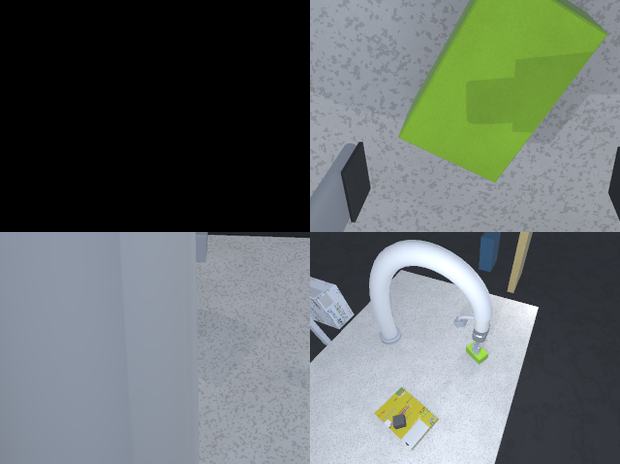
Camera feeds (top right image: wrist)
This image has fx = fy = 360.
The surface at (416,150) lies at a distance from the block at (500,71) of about 8.3 cm.
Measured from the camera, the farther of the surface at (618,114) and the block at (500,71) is the surface at (618,114).
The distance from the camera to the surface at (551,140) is 19.5 cm.
